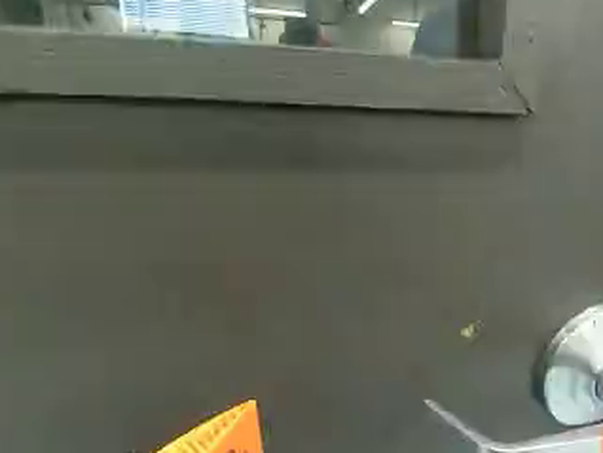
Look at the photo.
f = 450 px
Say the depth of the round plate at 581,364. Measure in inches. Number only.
9.0
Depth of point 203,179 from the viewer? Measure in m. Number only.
0.218
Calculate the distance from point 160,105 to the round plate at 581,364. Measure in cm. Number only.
25.0
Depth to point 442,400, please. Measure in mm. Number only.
246
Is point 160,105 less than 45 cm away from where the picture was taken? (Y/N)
Y
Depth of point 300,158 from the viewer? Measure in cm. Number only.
21.6
